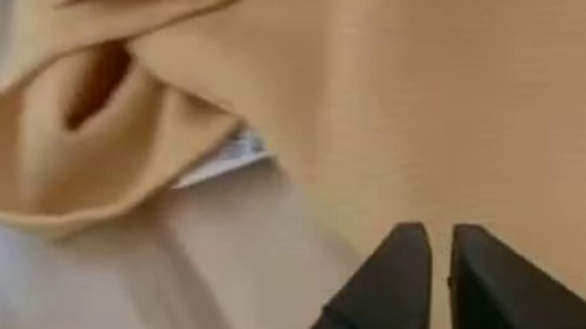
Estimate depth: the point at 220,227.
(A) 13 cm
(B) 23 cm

B

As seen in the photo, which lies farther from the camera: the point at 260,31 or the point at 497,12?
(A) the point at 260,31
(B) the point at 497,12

A

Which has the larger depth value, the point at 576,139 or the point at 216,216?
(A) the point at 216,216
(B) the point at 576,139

A

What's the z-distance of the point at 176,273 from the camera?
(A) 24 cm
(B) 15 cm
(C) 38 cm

A

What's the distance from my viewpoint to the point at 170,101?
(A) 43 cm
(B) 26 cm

B

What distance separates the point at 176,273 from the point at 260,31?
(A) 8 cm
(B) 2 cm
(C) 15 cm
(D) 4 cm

A

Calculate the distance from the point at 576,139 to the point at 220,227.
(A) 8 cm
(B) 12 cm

B

